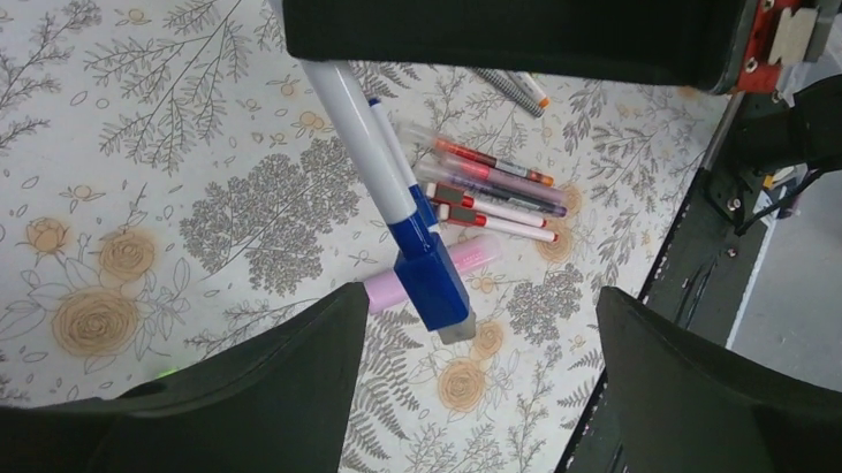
Advance the TCP 7 inches along its approach direction: would it remain short of the white pen near (523, 84)? Return a boolean.
=> True
L/R offset to the white pen near (523, 84) from the tips?
=> Right by 1.2 inches
